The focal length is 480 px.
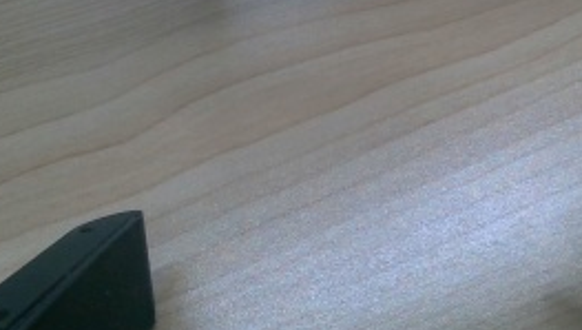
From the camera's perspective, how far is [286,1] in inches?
5.77

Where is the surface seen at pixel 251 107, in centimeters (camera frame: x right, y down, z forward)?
(-1.0, -1.5, 12.7)

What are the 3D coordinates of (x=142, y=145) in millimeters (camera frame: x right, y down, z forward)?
(-36, -5, 123)

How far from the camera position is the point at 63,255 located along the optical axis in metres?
0.072

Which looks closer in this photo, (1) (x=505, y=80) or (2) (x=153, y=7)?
(1) (x=505, y=80)

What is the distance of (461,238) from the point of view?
0.344ft

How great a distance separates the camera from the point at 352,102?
12.6 cm

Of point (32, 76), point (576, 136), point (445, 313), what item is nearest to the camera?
point (445, 313)

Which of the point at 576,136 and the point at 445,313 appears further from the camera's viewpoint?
the point at 576,136

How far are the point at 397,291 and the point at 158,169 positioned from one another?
0.208 feet

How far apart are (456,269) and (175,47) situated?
9.5 cm

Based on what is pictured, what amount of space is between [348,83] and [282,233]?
0.046m

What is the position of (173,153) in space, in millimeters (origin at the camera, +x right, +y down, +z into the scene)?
(-28, -2, 121)

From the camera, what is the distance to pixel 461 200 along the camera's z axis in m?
0.109

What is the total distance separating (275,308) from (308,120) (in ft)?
0.160

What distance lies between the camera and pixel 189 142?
123mm

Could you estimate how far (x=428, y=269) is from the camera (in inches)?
4.00

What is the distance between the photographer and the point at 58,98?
0.132 meters

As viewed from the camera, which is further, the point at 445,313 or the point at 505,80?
the point at 505,80

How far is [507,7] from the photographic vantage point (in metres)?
0.140

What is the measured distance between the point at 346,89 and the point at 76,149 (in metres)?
0.070

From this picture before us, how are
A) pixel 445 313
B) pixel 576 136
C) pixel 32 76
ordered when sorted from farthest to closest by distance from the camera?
pixel 32 76 → pixel 576 136 → pixel 445 313

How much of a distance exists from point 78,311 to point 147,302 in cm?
2.7
